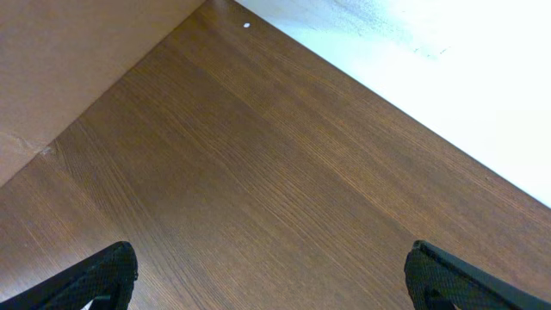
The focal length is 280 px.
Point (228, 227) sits 410 millimeters from the camera.
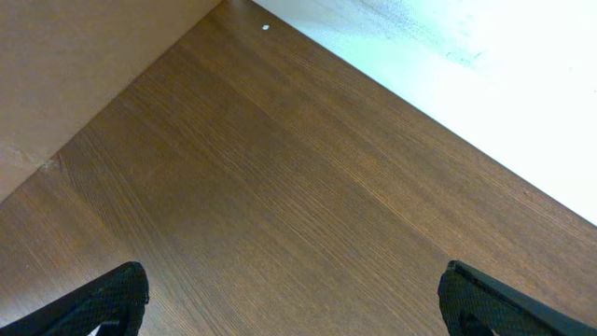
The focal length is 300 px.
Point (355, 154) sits 440 millimeters from the camera.
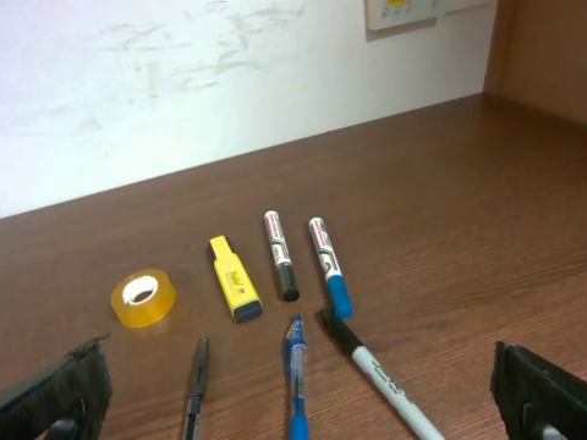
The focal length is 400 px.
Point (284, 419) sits 259 millimeters from the camera.
